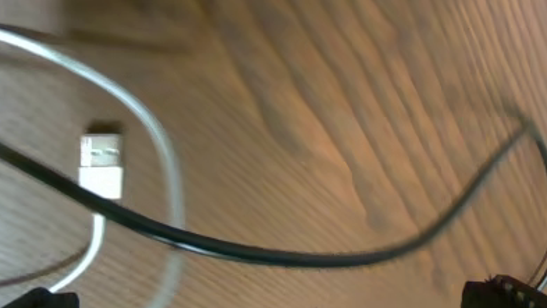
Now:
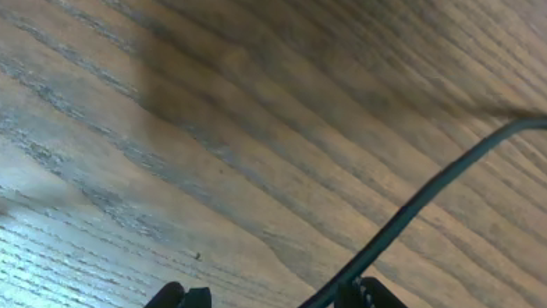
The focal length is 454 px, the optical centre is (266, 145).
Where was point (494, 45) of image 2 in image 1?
[529, 74]
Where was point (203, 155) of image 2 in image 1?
[343, 99]
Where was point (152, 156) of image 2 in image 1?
[313, 91]
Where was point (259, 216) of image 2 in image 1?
[357, 151]
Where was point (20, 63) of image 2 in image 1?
out of view
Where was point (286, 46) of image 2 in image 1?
[420, 37]
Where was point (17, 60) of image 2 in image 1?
out of view
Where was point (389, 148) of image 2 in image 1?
[445, 126]
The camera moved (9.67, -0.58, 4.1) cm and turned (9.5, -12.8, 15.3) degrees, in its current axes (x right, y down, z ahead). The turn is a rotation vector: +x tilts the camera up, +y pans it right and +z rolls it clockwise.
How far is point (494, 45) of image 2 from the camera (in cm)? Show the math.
In image 1: (529, 74)
Lens distortion: small
Corrected for the turn = (529, 74) rotated by (-9.5, 12.8, -15.3) degrees = (652, 53)
Shift in x = 652 - 494 = 158 px
Pixels from centre = 652 - 266 = 386 px
Depth = (focal length × move right - pixels from centre × move ahead) / shift = (454 × 9.67 - 386 × 4.1) / 158 = (4390.18 - 1582.6) / 158 = 2807.58 / 158 = 17.8 cm
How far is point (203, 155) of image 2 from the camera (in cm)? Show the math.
In image 1: (343, 99)
Lens distortion: small
Corrected for the turn = (343, 99) rotated by (-9.5, 12.8, -15.3) degrees = (445, 140)
Shift in x = 445 - 203 = 242 px
Pixels from centre = 445 - 266 = 179 px
Depth = (focal length × move right - pixels from centre × move ahead) / shift = (454 × 9.67 - 179 × 4.1) / 242 = (4390.18 - 733.9) / 242 = 3656.28 / 242 = 15.1 cm
